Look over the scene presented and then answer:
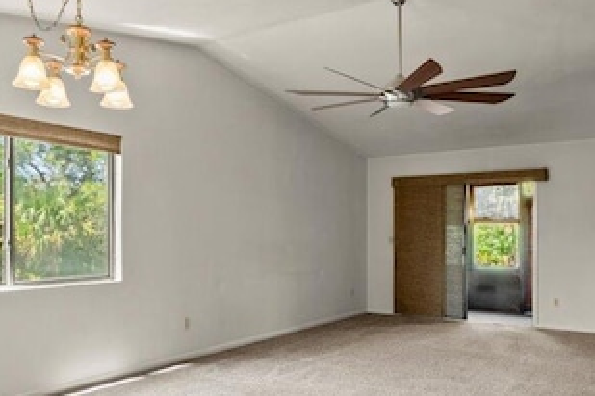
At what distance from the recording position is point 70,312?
4.55 meters

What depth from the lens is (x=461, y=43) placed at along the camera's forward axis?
207 inches

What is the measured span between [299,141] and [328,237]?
1391 mm

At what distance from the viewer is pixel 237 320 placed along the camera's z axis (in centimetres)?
633

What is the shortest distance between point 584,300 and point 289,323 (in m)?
3.57

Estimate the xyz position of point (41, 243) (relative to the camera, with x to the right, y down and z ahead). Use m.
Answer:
(-1.94, 0.35, 4.49)

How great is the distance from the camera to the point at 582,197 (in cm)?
760

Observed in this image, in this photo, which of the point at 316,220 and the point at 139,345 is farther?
the point at 316,220

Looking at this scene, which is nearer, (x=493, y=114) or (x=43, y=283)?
(x=43, y=283)

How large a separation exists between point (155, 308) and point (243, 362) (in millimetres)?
953

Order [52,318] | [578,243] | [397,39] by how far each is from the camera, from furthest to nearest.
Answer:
[578,243], [397,39], [52,318]

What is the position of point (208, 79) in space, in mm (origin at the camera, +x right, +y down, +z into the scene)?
(-885, -1158, 6050)

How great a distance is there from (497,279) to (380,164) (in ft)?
8.99

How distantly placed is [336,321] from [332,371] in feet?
9.35

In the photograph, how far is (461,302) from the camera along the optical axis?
27.7 ft

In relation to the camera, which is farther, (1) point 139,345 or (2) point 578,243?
(2) point 578,243

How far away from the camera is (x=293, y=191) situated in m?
7.32

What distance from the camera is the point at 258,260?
6673 mm

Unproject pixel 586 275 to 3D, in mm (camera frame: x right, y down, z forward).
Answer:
(3461, 956, 7532)

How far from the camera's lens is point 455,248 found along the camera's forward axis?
850 cm

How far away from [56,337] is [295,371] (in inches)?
77.9

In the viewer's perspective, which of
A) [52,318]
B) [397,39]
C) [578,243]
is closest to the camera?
[52,318]

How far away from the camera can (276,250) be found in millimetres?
6962
